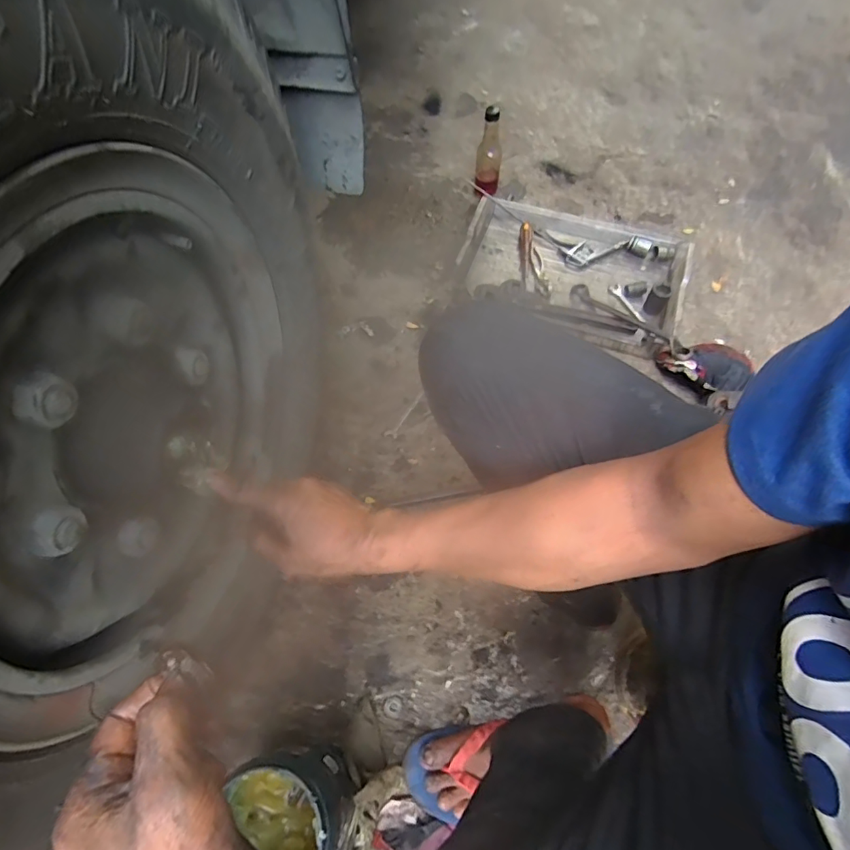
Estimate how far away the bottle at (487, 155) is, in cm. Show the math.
Edges: (494, 105), (483, 193)
Real size ≈ 19.5 cm
Apparent size = sqrt((494 - 483)^2 + (193 - 105)^2) = 89 px
Focal length ≈ 470 px
Depth = focal length * real size / apparent size = 470 * 19.5 / 89 = 103.0 cm
